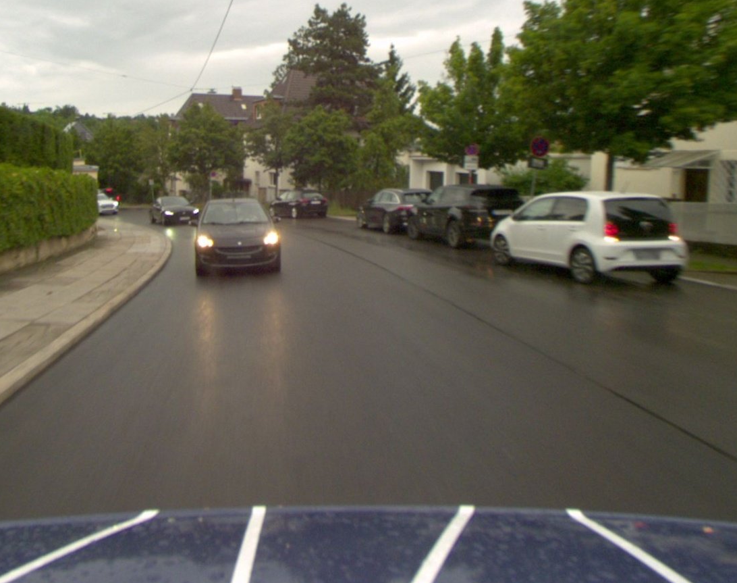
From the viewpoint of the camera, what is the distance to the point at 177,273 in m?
12.8

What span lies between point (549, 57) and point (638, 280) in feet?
19.8

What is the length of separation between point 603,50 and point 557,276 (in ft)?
15.3

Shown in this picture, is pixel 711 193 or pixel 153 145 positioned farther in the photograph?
pixel 153 145

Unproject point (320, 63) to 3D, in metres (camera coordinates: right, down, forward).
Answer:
(-3.53, -16.13, 41.84)

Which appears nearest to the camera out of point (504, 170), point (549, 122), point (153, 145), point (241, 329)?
point (241, 329)

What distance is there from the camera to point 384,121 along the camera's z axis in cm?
4014

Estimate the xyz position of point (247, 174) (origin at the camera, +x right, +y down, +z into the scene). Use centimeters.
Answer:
(-1180, -1105, 5643)

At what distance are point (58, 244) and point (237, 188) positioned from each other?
1840 inches

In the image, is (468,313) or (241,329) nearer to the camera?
(241,329)

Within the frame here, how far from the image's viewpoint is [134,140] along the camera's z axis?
57955 mm

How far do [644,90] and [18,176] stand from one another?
12.0 metres

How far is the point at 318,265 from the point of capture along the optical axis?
536 inches

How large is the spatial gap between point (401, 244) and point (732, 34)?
29.1ft

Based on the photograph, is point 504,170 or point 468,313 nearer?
point 468,313

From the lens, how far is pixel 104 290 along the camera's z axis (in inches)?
391

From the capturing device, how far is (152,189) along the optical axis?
2407 inches

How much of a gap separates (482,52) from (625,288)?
11361 millimetres

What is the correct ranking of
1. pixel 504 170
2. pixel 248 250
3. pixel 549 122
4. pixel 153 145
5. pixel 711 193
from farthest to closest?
pixel 153 145, pixel 504 170, pixel 711 193, pixel 549 122, pixel 248 250

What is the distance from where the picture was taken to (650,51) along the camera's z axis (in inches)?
508

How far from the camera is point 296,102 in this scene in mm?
45021

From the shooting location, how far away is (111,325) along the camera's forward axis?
768 cm

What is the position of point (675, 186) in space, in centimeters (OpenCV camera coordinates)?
(917, -338, 2067)
